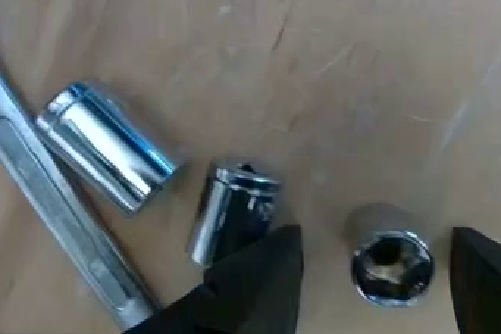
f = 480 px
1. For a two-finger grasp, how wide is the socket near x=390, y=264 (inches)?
0.7 in
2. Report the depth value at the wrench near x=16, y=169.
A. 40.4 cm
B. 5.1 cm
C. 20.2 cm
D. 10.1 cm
D. 10.1 cm
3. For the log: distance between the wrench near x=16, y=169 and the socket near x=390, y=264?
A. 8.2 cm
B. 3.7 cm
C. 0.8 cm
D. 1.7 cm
A. 8.2 cm
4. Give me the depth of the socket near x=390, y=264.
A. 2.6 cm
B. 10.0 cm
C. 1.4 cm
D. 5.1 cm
B. 10.0 cm
